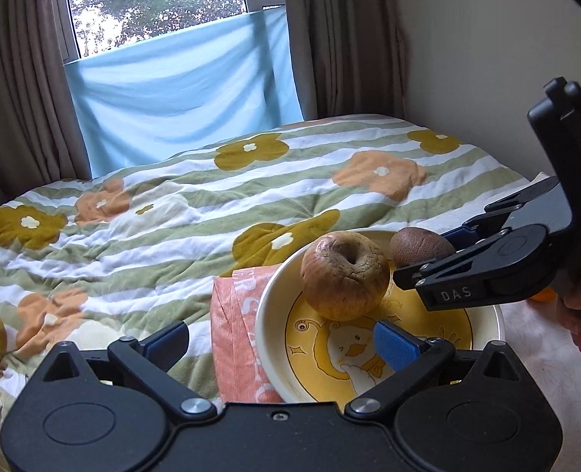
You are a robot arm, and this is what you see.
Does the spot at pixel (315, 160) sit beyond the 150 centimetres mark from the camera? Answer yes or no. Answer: no
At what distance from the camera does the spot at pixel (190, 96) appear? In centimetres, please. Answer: 122.6 centimetres
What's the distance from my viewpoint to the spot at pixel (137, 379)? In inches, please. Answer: 2.6 inches
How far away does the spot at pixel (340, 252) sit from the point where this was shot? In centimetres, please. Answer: 21.1 centimetres
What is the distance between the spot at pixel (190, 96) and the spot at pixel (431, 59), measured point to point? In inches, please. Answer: 45.8 inches
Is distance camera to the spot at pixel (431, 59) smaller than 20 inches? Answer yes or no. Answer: no
